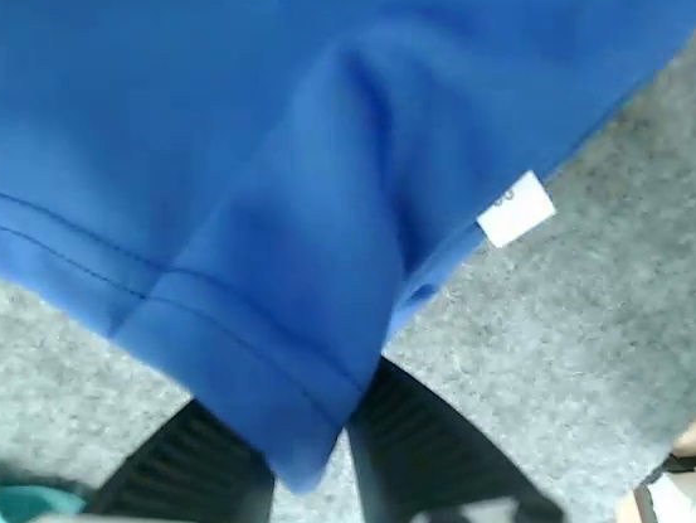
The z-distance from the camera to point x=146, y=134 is 121 millimetres.
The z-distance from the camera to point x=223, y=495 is 87 millimetres.
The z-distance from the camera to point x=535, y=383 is 197 millimetres.
